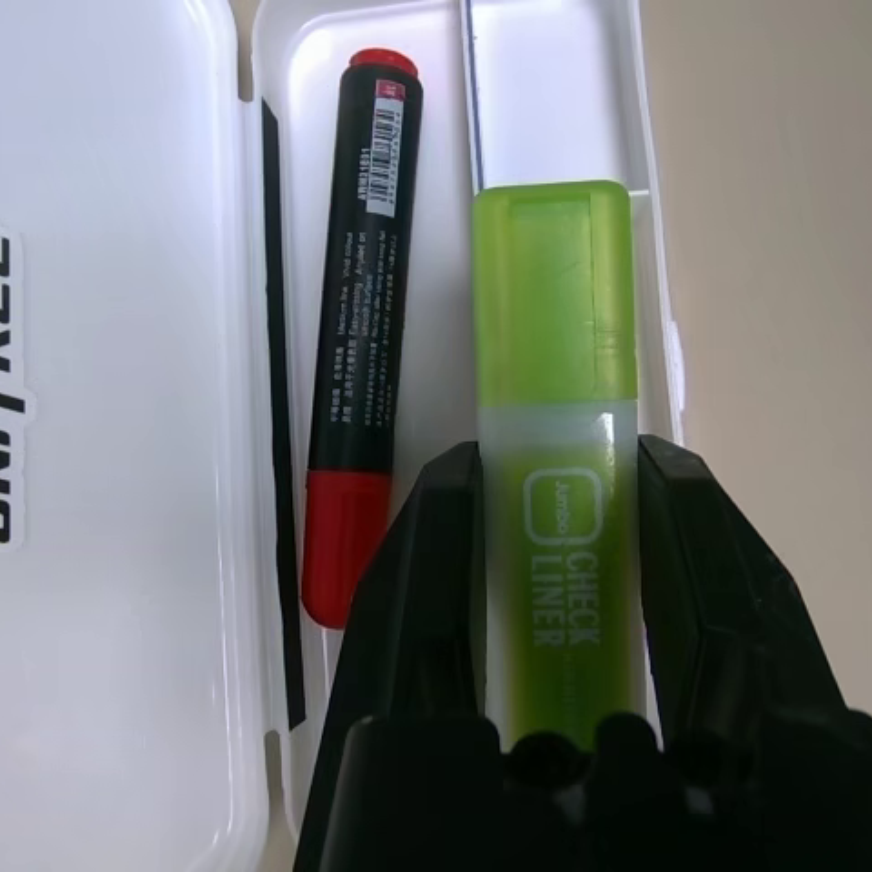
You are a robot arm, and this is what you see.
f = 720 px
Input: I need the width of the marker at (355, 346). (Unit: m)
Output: About 0.018 meters across.
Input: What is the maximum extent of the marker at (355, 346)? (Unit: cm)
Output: I'd guess 12.4 centimeters.
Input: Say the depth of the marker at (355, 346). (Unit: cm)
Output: 14.9 centimeters.
